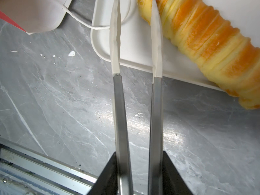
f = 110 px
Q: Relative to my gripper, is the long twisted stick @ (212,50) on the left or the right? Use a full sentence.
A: The long twisted stick @ (212,50) lies to the gripper's right.
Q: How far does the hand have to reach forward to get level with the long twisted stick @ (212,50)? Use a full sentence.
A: The long twisted stick @ (212,50) lies ahead of the gripper tips, along the gripper axis, by 7.0 cm.
